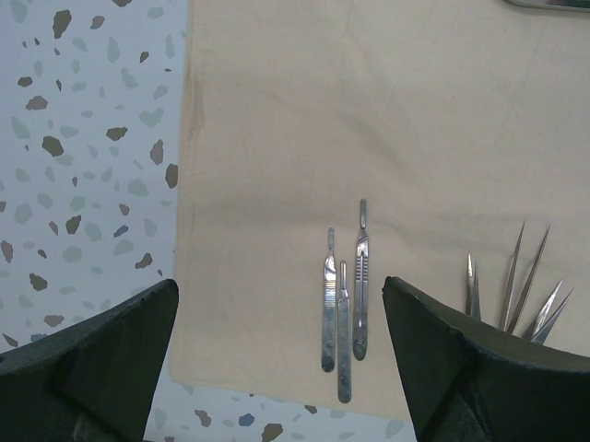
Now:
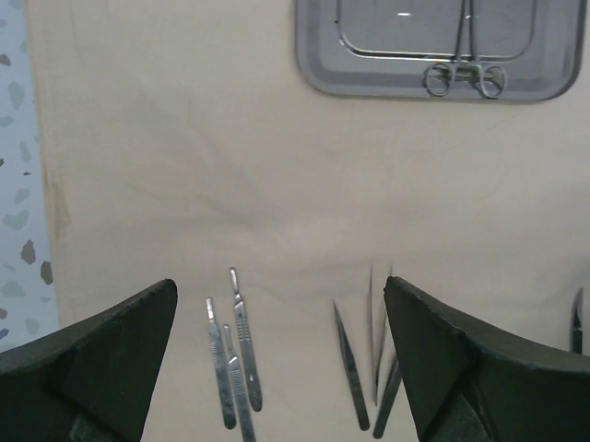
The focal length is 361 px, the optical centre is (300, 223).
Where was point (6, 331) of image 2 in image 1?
[126, 228]
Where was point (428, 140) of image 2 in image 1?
out of view
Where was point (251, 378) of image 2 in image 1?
[359, 324]
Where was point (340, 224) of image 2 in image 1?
[495, 169]
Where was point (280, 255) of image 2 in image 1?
[419, 194]
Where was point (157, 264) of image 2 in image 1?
[283, 183]
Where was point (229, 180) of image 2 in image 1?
[377, 101]
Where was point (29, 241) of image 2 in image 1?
[160, 141]
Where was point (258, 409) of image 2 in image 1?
[360, 357]
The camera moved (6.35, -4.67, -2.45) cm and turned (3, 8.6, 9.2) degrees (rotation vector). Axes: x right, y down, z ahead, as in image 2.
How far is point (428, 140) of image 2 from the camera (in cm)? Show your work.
In image 1: out of view, so can't triangulate
Estimated depth ≈ 31.3 cm
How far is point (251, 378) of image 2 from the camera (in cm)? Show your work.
In image 1: (359, 324)
Lens distortion: small
Without the rotation = (359, 324) rotated by (-3, -8.6, -9.2) degrees = (322, 336)
Parallax in x = 322 − 251 = 71 px
Pixels from centre = 322 − 300 = 22 px
Depth = (focal length × move right − pixels from centre × move ahead) ÷ parallax = (361 × 6.35 − 22 × (-2.45)) ÷ 71 = (2292.35 − (-53.9)) ÷ 71 = 2346.25 ÷ 71 = 33.0 cm
